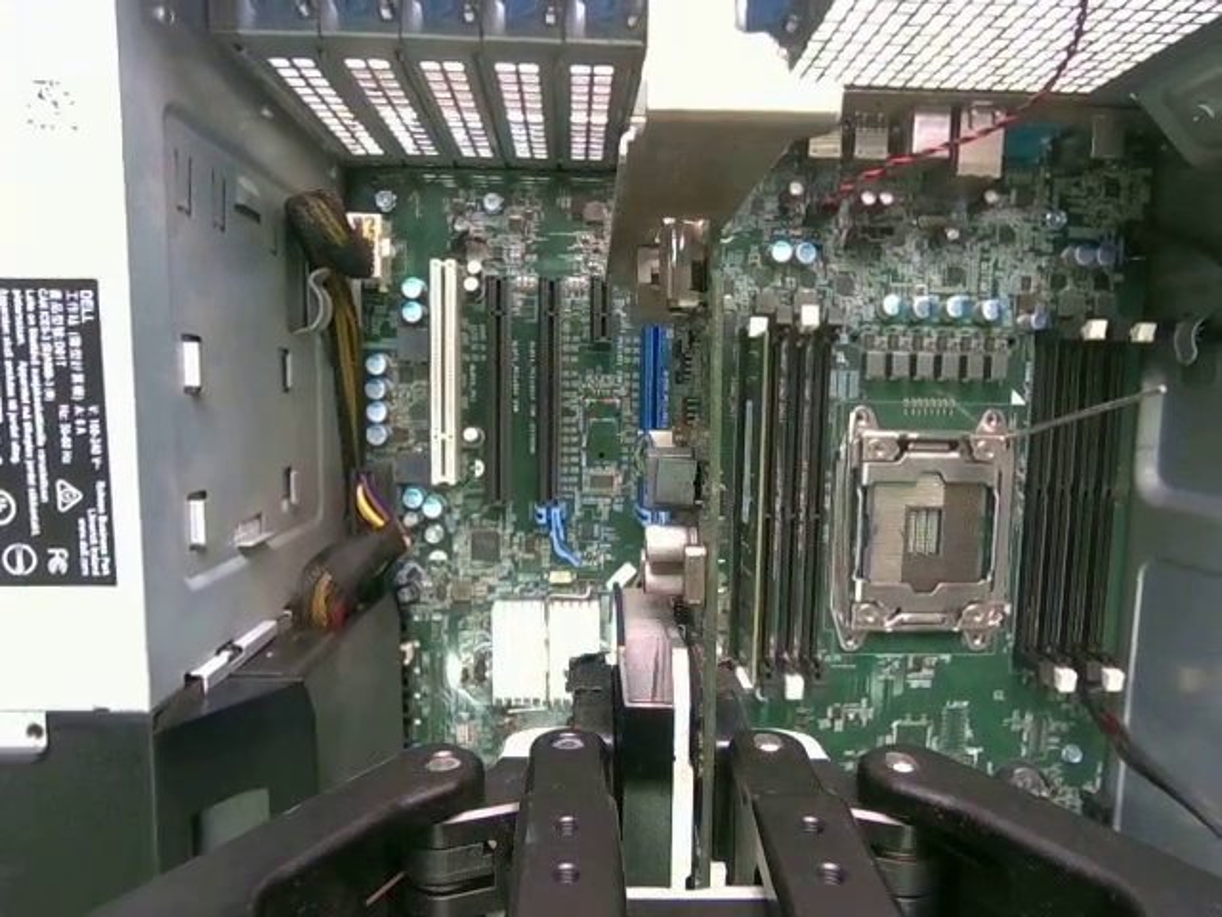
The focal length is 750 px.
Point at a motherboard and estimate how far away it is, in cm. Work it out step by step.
Position in the image: (919, 562)
Opposite edges: (367, 439), (1125, 469)
Span in the image = √((1125 - 367)² + (469 - 439)²) = 759 px
Actual span ≈ 31.3 cm
Distance = focal length × actual span / span in the image = 750 × 31.3 / 759 = 30.9 cm
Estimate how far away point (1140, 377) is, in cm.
31.2
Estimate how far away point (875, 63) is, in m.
0.244
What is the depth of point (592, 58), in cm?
19.7
